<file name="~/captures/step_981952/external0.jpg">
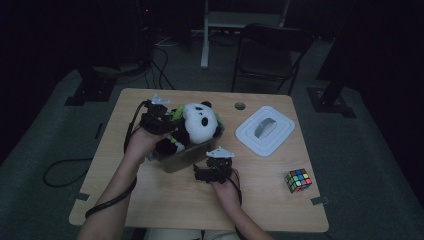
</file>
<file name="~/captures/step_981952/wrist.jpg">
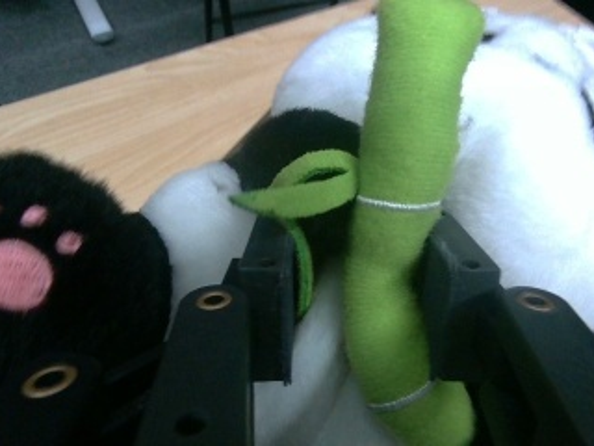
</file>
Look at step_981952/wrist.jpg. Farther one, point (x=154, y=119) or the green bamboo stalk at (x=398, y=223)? Point (x=154, y=119).
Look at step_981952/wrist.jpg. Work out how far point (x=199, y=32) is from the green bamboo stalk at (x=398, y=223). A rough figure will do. 1517 millimeters.
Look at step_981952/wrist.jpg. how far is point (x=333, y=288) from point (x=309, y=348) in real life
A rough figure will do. 17 millimeters.
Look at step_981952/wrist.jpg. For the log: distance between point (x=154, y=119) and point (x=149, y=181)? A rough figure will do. 67 millimeters.
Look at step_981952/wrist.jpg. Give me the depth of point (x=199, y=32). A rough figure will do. 1403 millimeters.
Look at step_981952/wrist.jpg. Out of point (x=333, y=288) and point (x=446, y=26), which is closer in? Point (x=446, y=26).
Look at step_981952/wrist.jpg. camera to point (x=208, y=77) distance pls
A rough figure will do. 394 millimeters.
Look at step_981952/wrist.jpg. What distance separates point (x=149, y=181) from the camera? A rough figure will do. 331 millimeters.
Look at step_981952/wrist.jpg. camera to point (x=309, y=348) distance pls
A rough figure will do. 106 millimeters.
